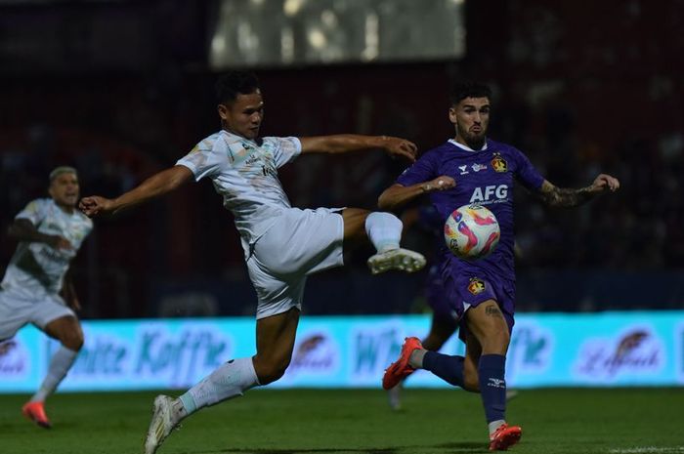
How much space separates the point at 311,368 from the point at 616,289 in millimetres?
4216

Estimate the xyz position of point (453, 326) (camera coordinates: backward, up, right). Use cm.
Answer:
(-2487, -90, 101)

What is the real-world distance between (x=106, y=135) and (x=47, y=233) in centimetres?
3115

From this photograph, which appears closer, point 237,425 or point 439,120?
point 237,425

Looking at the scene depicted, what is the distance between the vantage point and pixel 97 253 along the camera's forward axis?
50719 mm

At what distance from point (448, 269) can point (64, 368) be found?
866 cm

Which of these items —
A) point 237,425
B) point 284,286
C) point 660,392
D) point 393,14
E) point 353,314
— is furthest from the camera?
point 393,14

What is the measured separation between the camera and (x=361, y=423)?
81.5 feet

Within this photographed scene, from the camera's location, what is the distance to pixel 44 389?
2587 centimetres

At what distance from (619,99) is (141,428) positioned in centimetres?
3011

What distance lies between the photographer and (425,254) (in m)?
39.6

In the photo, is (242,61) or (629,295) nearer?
(629,295)

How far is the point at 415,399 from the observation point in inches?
1232

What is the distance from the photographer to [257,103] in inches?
674

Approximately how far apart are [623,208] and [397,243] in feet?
95.6

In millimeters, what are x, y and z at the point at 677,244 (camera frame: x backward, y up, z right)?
(-41531, -264, 5041)

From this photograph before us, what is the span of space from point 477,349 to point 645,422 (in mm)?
5648

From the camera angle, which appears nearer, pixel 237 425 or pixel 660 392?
pixel 237 425

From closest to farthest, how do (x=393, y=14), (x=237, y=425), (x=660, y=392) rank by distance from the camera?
1. (x=237, y=425)
2. (x=660, y=392)
3. (x=393, y=14)

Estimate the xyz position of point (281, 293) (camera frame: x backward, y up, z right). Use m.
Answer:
(-17.09, -0.41, -0.37)

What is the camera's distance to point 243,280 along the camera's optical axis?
134 feet

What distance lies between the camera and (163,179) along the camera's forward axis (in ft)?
51.8

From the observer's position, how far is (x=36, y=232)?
83.5ft
